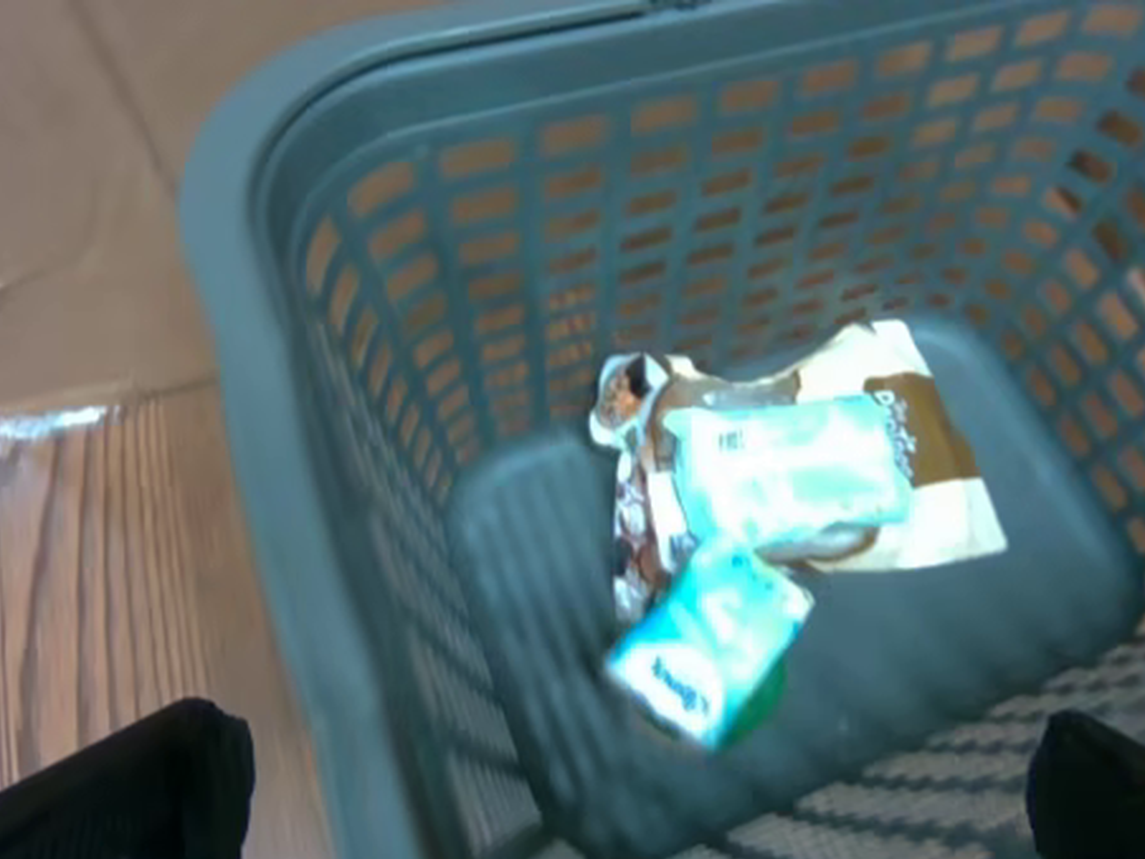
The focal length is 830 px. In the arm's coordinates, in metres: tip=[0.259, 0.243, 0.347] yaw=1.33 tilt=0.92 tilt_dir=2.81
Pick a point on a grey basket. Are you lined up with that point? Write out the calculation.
Grey basket: pixel (515, 188)
Spot straight below the gripper: (548, 835)
Error right in the image ~ -0.030 m
Error up in the image ~ 0.218 m
Image right, in the arm's axes = (cos(yaw), sin(yaw)) = (cos(1.33), sin(1.33)) = (0.238, 0.971)
Image up, in the arm's axes = (-sin(yaw), cos(yaw)) = (-0.971, 0.238)
Move = error right * image right + error up * image up = -0.030 * (0.238, 0.971) + 0.218 * (-0.971, 0.238) = (-0.219, 0.023) m
Goal = tip + move = (0.259, 0.243) + (-0.219, 0.023) = (0.040, 0.266) m
Length of the move = sqrt((-0.219)**2 + 0.023**2) = 0.220 m
Lined up (within 0.02 m)? 0.220 >= 0.02, so no
